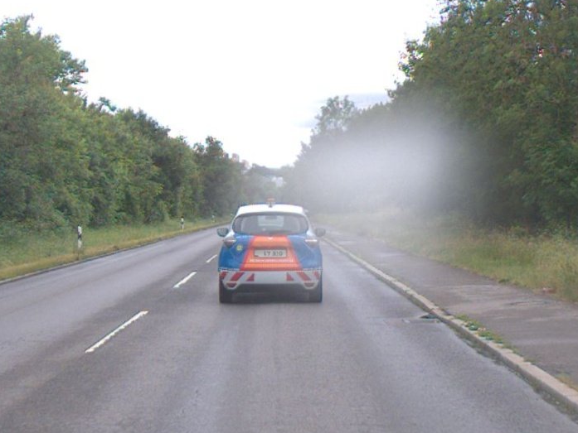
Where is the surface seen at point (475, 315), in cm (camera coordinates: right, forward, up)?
(246, 1768, -125)

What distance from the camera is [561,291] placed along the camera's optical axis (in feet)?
70.3

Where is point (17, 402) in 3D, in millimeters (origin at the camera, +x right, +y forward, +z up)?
(-2119, 10450, -1388)

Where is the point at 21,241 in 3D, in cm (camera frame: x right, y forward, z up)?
(-1019, 5096, -92)

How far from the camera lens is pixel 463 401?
10.7 metres

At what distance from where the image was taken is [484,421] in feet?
31.4

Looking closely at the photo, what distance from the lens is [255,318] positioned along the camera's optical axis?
60.7ft

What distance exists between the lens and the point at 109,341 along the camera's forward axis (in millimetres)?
15137

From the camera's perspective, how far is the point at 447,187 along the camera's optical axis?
60863mm

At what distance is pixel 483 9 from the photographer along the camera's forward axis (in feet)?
137

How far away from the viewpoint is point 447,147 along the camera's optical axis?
215 feet

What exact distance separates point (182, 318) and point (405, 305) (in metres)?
4.26

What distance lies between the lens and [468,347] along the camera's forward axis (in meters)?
14.7
